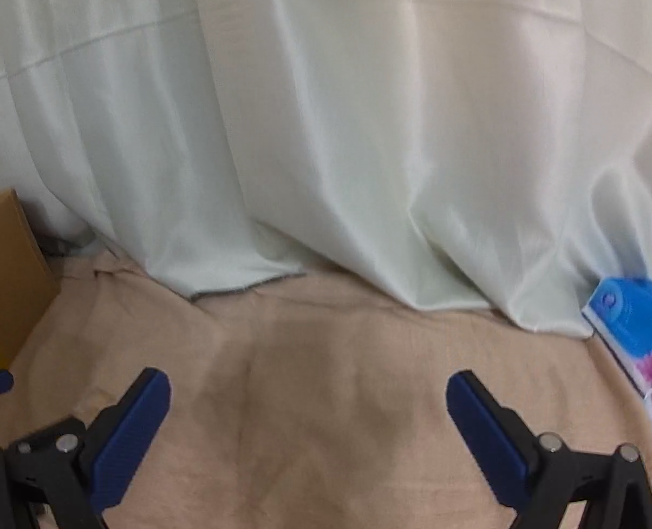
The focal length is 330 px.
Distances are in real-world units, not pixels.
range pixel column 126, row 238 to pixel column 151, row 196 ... 6.6 cm.
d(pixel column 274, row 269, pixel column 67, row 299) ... 28.7 cm.
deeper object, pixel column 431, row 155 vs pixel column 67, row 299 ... Pixel column 67, row 299.
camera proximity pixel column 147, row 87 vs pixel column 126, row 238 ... Pixel column 147, row 87.
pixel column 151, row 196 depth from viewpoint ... 32.7 cm.
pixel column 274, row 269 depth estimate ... 37.1 cm.
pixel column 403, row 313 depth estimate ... 31.3 cm.
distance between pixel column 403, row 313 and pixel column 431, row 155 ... 15.0 cm.
